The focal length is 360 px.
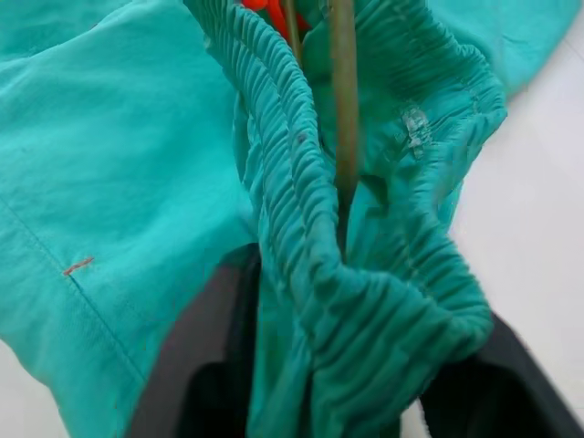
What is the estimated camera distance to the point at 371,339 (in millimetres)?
57

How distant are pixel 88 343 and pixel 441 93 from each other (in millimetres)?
117

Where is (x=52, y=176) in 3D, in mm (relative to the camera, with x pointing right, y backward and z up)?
(-75, -113, 14)

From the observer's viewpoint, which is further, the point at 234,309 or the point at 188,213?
the point at 188,213

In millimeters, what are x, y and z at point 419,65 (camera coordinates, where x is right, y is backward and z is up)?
(37, -101, 44)

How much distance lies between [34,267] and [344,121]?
93mm

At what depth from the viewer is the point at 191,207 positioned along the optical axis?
115 mm

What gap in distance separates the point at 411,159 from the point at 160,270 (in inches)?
2.97

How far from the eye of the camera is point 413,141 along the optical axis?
9.9 cm

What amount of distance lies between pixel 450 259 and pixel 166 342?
0.167 ft

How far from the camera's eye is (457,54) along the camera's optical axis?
9.8cm

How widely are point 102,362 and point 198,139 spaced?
0.078 meters

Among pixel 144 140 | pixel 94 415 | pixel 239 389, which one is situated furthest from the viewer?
pixel 144 140

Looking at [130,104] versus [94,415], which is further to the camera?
[130,104]

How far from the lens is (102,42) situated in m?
0.137

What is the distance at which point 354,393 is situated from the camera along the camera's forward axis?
0.058 metres

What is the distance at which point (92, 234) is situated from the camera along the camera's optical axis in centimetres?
10.7

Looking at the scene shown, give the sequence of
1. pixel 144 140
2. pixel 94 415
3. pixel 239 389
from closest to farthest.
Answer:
pixel 239 389 < pixel 94 415 < pixel 144 140

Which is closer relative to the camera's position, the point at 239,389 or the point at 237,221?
the point at 239,389

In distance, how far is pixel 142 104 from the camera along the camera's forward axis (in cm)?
13.1

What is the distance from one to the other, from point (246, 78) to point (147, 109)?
56mm

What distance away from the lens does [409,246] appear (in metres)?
0.067

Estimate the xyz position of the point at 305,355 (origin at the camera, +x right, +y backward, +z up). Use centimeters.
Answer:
(0.3, -6.2, -2.4)
